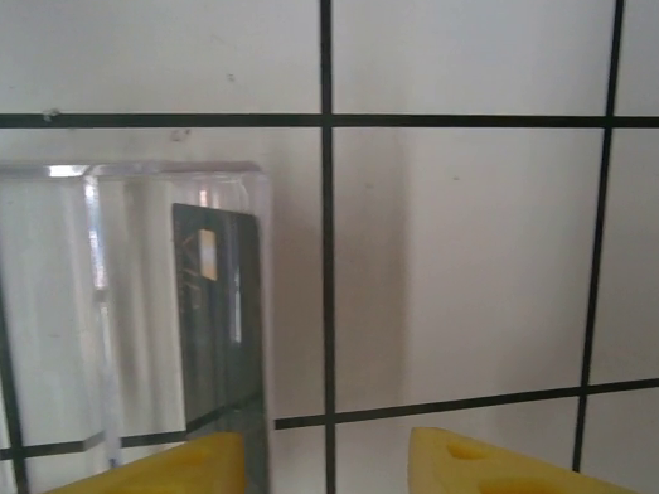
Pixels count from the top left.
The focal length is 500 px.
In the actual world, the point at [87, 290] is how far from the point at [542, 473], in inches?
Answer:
5 inches
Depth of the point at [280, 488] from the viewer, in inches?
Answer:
7 inches
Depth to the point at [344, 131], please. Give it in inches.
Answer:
6 inches
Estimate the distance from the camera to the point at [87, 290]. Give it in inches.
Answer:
6 inches
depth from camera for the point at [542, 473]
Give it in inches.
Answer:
3 inches
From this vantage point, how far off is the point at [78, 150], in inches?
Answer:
6 inches
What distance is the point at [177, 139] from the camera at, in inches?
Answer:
6 inches
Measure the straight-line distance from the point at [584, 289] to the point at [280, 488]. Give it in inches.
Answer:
5 inches
